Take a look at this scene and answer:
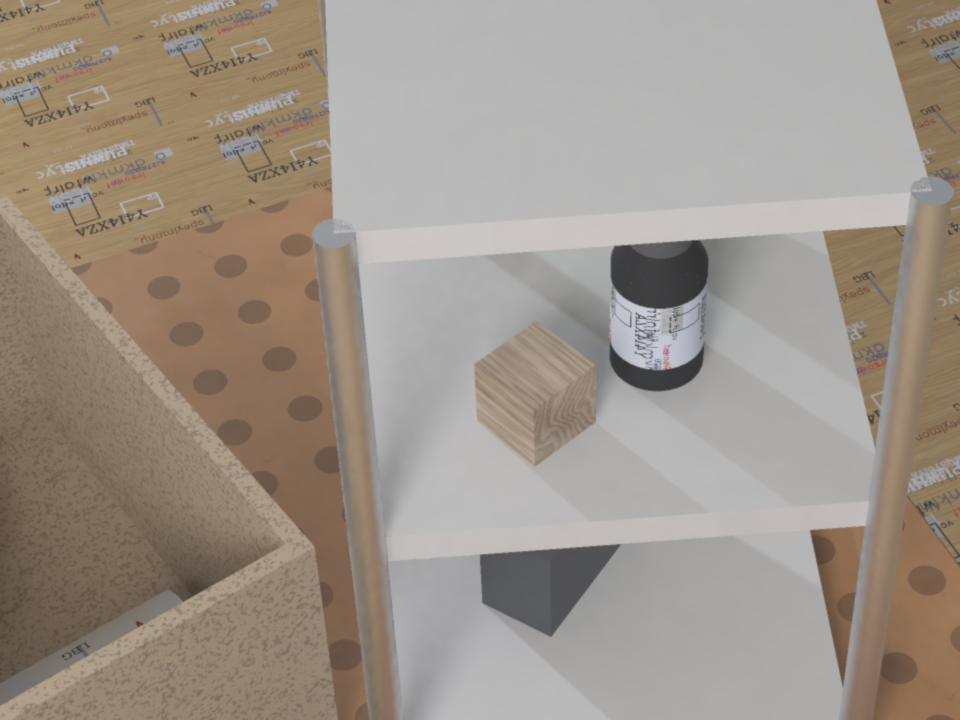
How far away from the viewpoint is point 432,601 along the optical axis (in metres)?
1.261

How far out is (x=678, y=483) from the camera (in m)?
1.067

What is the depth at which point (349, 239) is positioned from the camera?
2.994 ft

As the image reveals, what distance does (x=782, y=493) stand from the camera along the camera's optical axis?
106.1 centimetres

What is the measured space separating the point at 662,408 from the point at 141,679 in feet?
0.880

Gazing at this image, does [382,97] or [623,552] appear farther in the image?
[623,552]

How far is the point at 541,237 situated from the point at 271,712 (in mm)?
342

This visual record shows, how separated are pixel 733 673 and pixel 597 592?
0.286 feet

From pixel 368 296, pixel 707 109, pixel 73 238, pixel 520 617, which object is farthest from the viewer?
pixel 73 238

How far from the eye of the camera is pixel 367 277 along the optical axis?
116.4 centimetres

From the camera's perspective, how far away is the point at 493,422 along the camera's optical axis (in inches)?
42.70

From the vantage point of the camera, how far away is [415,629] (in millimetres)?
1249

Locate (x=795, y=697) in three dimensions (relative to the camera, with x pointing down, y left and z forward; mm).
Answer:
(172, -161, 1211)

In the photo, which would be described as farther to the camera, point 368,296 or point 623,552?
point 623,552

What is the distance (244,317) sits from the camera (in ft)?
4.705

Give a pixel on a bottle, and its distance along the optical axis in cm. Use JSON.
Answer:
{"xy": [658, 313], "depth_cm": 106.8}

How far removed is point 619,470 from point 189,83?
5.788 feet

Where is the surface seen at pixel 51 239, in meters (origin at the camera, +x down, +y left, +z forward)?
(-0.131, 0.466, 2.580)
